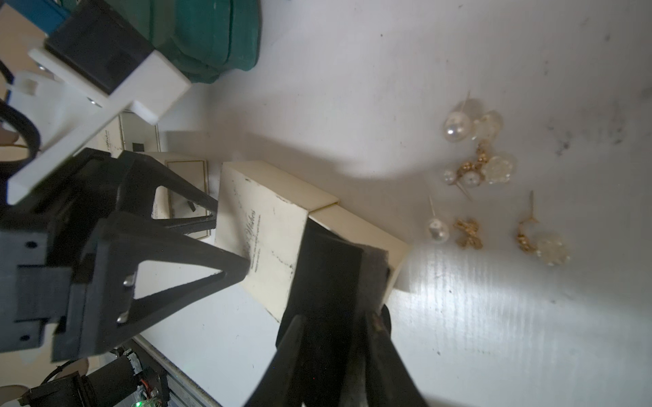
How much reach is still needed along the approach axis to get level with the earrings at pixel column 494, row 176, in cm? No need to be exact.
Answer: 4 cm
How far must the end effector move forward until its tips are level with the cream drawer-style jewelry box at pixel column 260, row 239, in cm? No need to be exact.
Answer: 6 cm
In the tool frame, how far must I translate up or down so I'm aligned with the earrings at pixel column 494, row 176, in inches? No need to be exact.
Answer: up by 2 in
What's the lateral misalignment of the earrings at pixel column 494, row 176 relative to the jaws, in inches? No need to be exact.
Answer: right by 3 in
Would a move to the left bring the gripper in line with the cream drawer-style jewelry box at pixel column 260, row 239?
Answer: yes
